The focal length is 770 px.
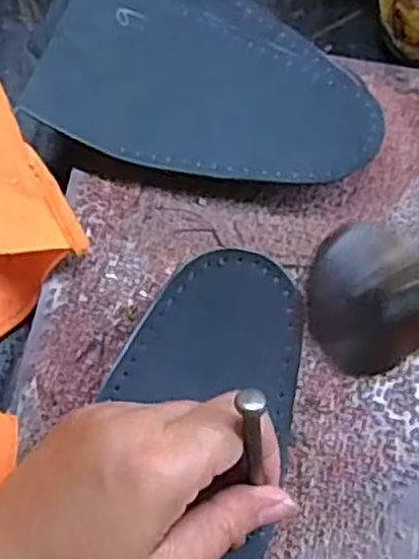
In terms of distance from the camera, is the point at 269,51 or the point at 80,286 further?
the point at 269,51

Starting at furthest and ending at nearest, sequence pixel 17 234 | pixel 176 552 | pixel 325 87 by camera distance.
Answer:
pixel 325 87, pixel 17 234, pixel 176 552

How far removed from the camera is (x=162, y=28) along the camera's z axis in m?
0.394

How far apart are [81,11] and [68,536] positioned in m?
0.262

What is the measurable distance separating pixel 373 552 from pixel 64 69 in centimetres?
25.9

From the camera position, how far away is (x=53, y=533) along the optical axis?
238 millimetres

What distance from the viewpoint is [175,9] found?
40.0 cm

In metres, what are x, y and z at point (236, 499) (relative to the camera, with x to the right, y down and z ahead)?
(0.010, 0.079, 0.272)

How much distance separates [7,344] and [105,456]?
13.2 centimetres

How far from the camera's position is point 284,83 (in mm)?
387

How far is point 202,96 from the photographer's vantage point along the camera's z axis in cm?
38.2

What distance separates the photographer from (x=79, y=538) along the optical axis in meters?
0.236

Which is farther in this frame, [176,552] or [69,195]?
[69,195]

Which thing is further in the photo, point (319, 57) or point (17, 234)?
point (319, 57)

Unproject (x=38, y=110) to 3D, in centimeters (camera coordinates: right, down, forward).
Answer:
(-8.0, -7.8, 36.2)

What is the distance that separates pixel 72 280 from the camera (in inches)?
13.79

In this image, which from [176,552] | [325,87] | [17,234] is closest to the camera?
[176,552]

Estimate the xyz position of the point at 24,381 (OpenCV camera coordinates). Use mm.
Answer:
(-81, 45, 328)

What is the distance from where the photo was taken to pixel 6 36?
16.96 inches

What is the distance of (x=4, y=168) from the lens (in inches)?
13.93

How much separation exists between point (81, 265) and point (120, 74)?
0.096 m

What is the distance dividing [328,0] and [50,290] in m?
0.235

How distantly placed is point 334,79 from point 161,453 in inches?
8.66
